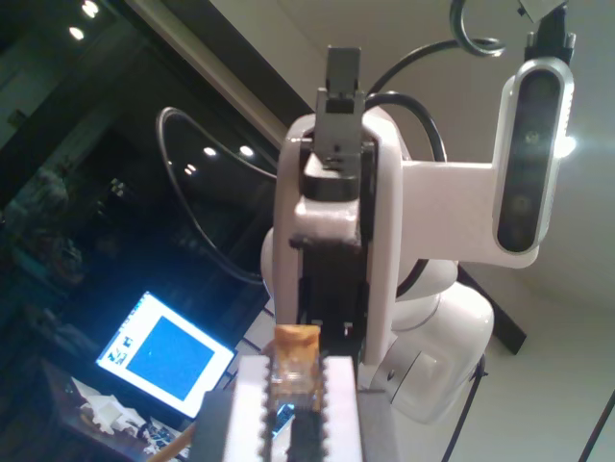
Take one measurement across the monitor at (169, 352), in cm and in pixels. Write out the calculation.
Actual size ≈ 28.5 cm
Opposite edges: (144, 391), (189, 323)
Size in pixels = √((189 - 144)² + (391 - 323)²) = 82 px
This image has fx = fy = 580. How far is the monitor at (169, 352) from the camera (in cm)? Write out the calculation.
Distance from the camera = focal length · actual size / size in pixels = 580 · 28.5 / 82 = 201.6 cm
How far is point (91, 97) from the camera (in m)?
2.759
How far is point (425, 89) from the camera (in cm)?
251.7
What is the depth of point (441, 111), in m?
2.573
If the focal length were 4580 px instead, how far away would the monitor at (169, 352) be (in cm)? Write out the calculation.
Distance from the camera = focal length · actual size / size in pixels = 4580 · 28.5 / 82 = 1591.8 cm
